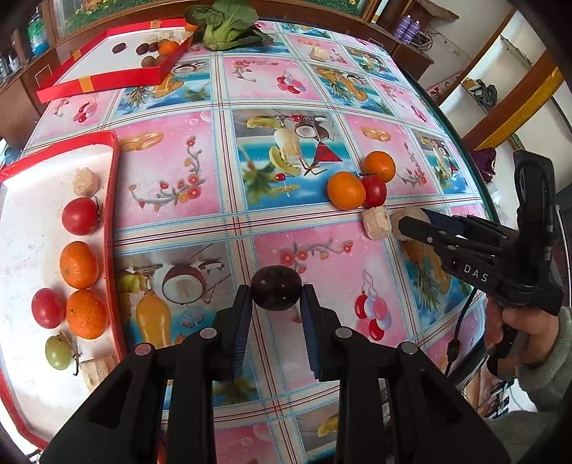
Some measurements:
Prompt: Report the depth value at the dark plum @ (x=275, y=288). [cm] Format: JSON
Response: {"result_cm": 10.9}

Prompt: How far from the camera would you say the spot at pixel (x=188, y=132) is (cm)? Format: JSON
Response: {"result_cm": 19.3}

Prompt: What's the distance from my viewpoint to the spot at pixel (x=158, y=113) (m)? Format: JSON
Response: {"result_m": 0.195}

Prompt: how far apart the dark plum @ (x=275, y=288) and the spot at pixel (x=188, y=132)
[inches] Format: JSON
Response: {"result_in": 7.0}

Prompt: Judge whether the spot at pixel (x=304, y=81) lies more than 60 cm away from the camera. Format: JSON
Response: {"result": false}

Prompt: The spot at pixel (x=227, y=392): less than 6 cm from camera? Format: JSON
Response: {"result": false}

